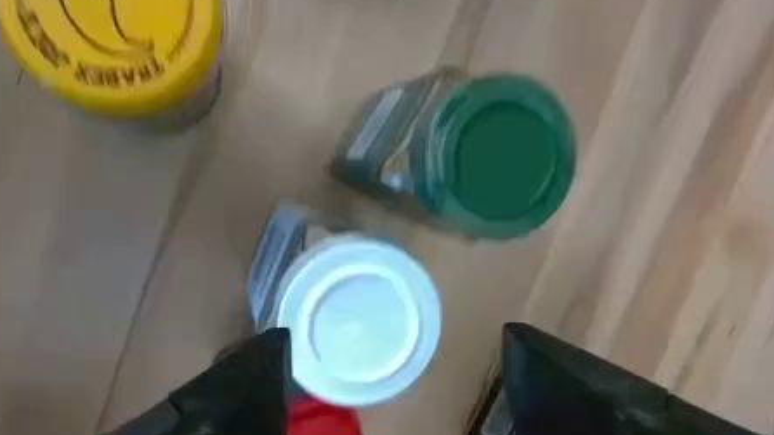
**Would a coin placed midway between the white-lidded jar @ column 356, row 318 and the green-lidded jar @ column 495, row 153 be on the left of the green-lidded jar @ column 495, row 153 in the photo?**
yes

**Is the yellow-lidded jar @ column 106, row 18 the wrong answer to 'which is more to the right in this image, the yellow-lidded jar @ column 106, row 18 or the green-lidded jar @ column 495, row 153?'**
yes

**If the robot's rightward approach in the camera view was meant to end in line with the yellow-lidded jar @ column 106, row 18, which error did it make, overshot or stopped short?**
overshot

